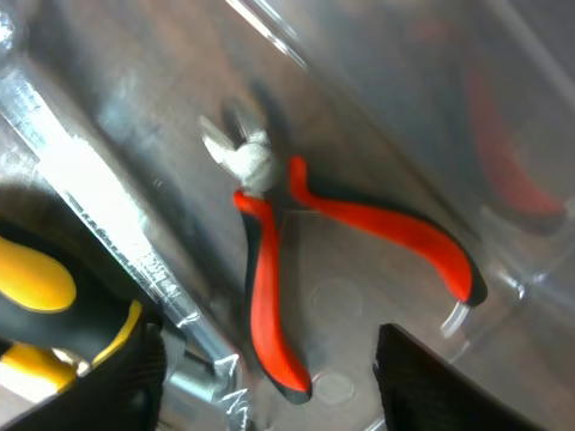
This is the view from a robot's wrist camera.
Query: camera to the spot at (125, 299) distance pls
Options: 0.460 m | 0.244 m | 0.867 m | 0.130 m
Result: 0.130 m
Query: whats closer to the camera the spot at (235, 240) or the spot at (488, 350)
Options: the spot at (235, 240) | the spot at (488, 350)
Result: the spot at (235, 240)
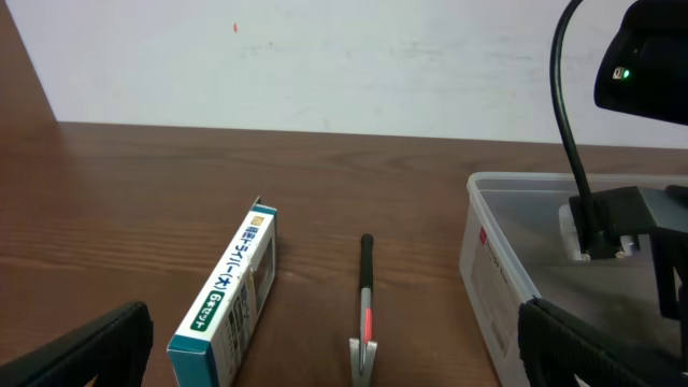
Query: camera to the spot at (593, 306) distance pls
Options: 0.305 m | 0.173 m
Result: 0.305 m
Query: whats closer to the camera the spot at (556, 144) or the spot at (272, 243)
Options: the spot at (556, 144) | the spot at (272, 243)
Result: the spot at (272, 243)
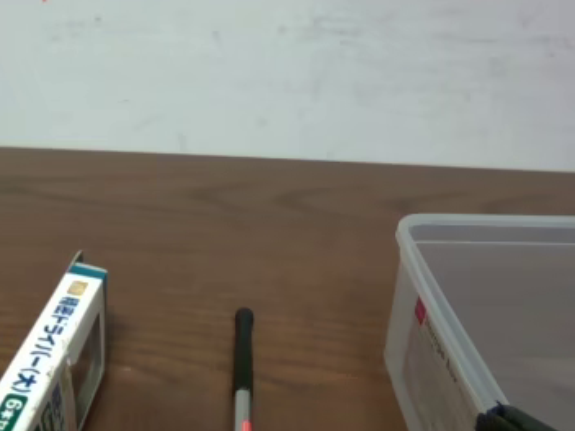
Query: camera to the spot at (366, 8) distance pls
Options: 1.168 m | 0.537 m | 2.539 m | 0.247 m
Result: 0.537 m
